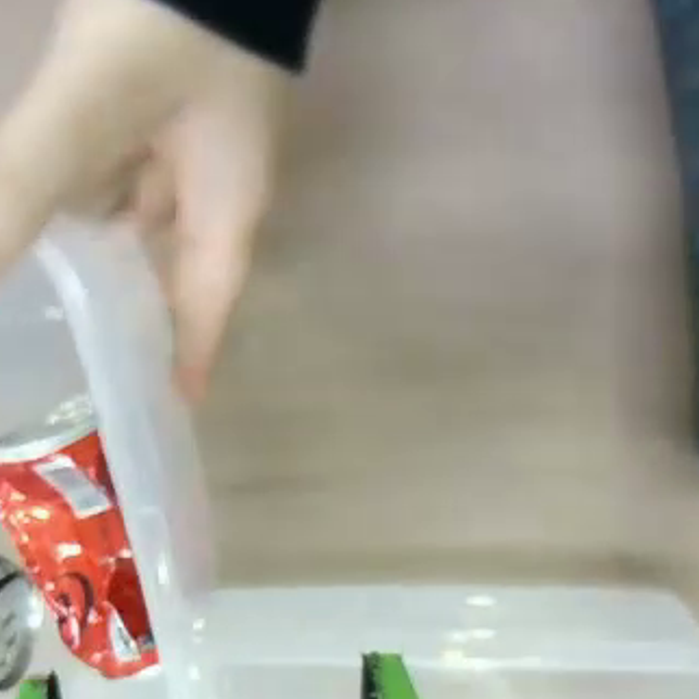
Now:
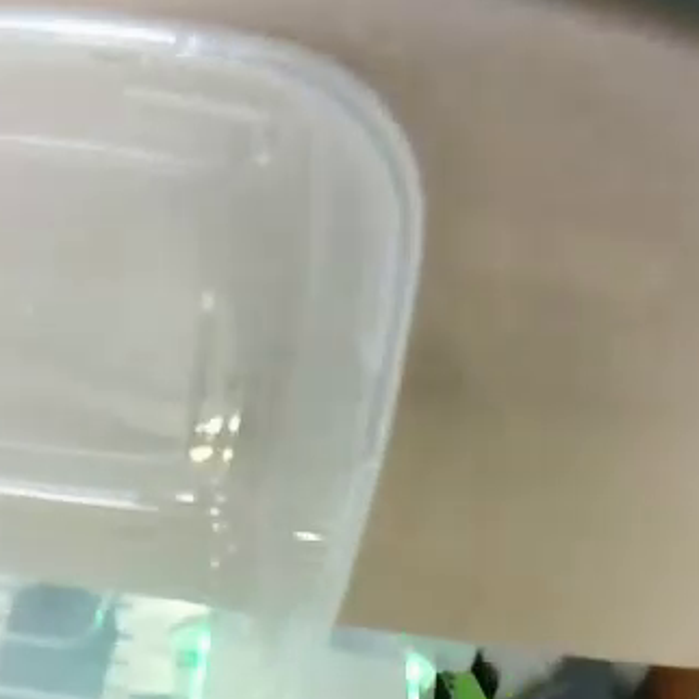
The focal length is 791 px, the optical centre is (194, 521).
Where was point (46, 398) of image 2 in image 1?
out of view
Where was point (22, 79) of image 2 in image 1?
[511, 593]
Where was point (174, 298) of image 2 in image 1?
out of view
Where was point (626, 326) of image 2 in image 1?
out of view
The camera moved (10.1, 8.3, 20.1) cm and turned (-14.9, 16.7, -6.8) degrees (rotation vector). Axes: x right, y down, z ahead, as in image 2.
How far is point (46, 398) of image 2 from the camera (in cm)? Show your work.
In image 1: out of view, so can't triangulate
Depth ~ 28.5 cm
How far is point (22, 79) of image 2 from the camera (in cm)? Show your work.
In image 1: (511, 593)
Lens distortion: too large to triangulate
Depth ~ 21.8 cm
